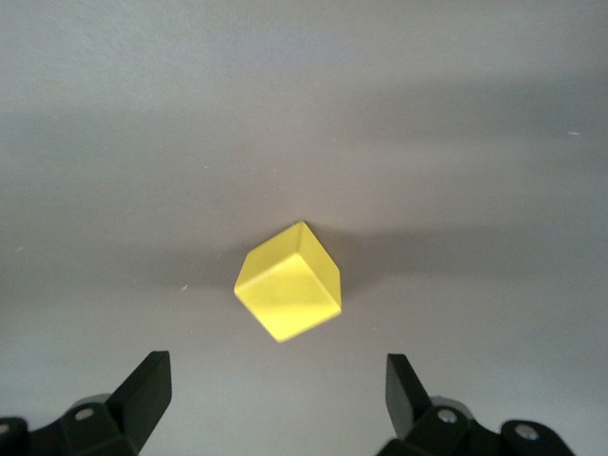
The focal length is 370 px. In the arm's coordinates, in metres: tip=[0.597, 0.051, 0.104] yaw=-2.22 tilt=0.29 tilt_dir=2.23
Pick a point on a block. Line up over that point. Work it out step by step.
Block: pixel (288, 282)
Spot straight below the gripper: (295, 288)
Offset right in the image ≈ -0.004 m
Offset up in the image ≈ 0.004 m
Image right, in the arm's axes = (cos(yaw), sin(yaw)) = (cos(-2.22), sin(-2.22)) = (-0.605, -0.797)
Image up, in the arm's axes = (-sin(yaw), cos(yaw)) = (0.797, -0.605)
Move = offset right × image right + offset up × image up = -0.004 × (-0.605, -0.797) + 0.004 × (0.797, -0.605) = (0.006, 0.001) m
Goal = tip + move = (0.597, 0.051) + (0.006, 0.001) = (0.603, 0.052) m
Distance to move = √(0.006² + 0.001²) = 0.006 m
Already lined up (within 0.02 m)? 0.006 < 0.02, so yes
